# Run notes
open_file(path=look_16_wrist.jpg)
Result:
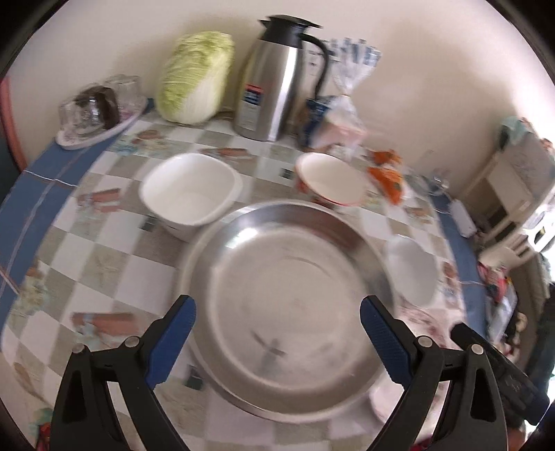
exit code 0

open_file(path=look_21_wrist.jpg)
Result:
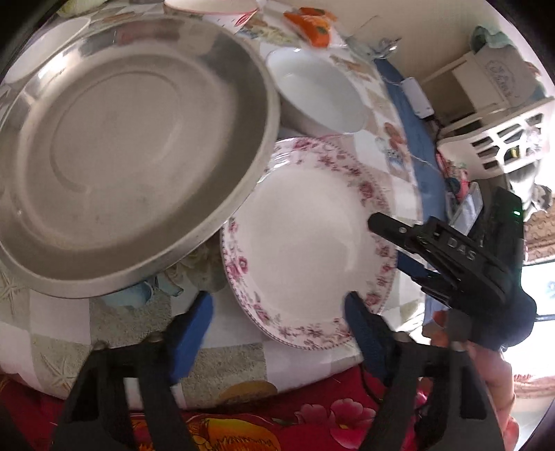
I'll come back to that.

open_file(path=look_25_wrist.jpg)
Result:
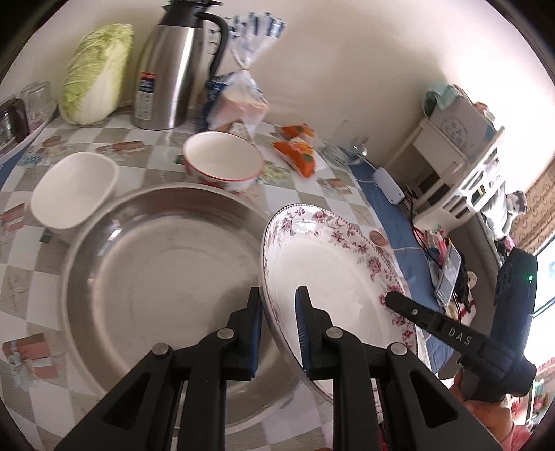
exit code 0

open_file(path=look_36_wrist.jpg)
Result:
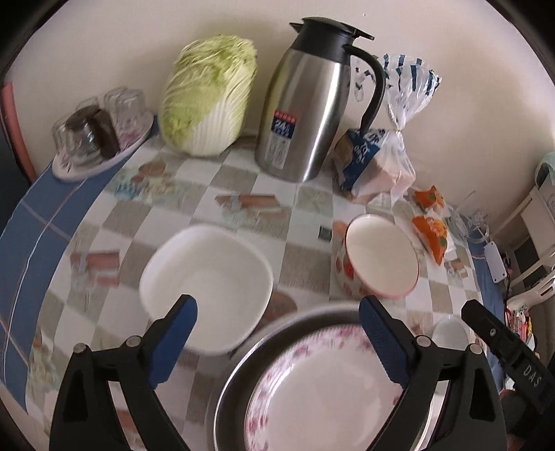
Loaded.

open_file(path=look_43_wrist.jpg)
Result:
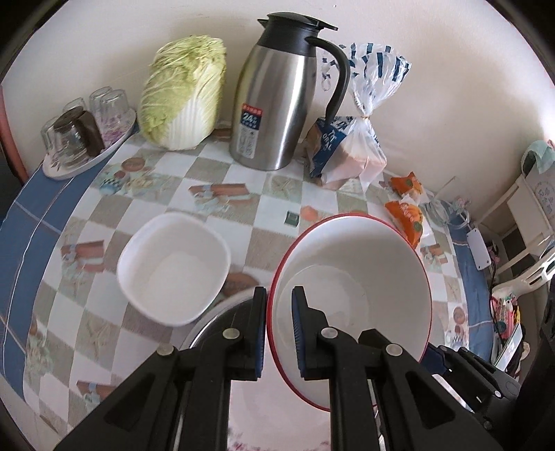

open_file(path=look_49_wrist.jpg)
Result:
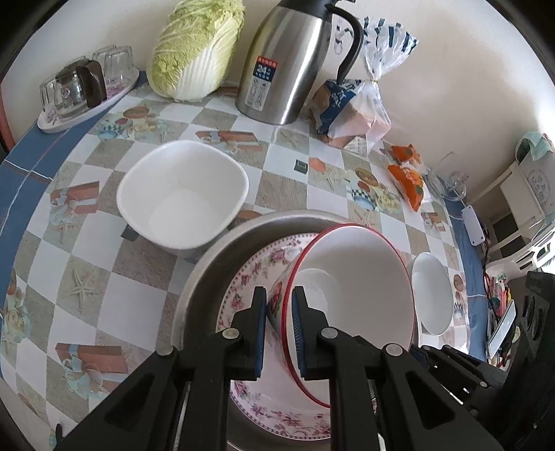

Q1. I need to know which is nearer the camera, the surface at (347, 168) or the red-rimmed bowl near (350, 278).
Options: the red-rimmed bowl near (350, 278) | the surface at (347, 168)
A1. the red-rimmed bowl near (350, 278)

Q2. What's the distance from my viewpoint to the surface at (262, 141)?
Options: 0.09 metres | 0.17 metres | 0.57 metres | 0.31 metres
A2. 0.31 metres

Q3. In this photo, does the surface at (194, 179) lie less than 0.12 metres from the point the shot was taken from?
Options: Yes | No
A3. No

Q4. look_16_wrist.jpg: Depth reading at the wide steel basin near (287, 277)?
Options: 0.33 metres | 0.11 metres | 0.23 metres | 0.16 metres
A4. 0.23 metres

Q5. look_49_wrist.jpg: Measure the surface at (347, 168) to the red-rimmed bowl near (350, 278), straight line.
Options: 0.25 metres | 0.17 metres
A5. 0.25 metres

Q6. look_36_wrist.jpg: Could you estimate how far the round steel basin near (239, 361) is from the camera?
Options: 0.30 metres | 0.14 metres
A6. 0.14 metres

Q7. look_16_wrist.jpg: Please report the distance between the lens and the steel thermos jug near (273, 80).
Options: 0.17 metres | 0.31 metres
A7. 0.31 metres

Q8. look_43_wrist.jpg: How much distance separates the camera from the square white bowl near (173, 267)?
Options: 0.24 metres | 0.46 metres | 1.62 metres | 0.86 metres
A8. 0.24 metres

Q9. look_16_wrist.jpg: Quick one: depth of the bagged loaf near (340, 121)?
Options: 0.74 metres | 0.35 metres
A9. 0.35 metres

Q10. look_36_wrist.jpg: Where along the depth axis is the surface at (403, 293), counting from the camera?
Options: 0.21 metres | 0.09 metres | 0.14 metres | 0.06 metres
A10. 0.21 metres

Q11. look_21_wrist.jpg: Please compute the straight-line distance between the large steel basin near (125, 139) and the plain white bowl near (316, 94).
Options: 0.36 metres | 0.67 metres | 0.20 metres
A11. 0.20 metres

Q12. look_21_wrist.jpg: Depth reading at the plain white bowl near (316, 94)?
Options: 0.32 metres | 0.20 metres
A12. 0.20 metres

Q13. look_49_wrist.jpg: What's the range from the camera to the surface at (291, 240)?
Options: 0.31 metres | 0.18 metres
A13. 0.18 metres

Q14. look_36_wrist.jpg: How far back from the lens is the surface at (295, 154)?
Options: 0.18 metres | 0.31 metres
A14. 0.31 metres

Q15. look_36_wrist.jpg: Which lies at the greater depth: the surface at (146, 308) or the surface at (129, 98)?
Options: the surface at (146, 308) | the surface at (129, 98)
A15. the surface at (129, 98)

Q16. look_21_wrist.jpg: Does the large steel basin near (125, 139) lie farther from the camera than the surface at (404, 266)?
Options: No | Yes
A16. No

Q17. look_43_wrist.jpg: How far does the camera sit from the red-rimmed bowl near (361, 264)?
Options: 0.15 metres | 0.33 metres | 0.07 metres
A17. 0.15 metres

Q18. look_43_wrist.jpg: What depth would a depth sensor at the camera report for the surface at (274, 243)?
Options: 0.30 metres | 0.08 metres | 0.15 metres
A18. 0.30 metres

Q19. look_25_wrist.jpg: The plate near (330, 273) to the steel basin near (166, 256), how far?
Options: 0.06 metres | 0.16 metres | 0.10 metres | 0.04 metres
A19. 0.16 metres

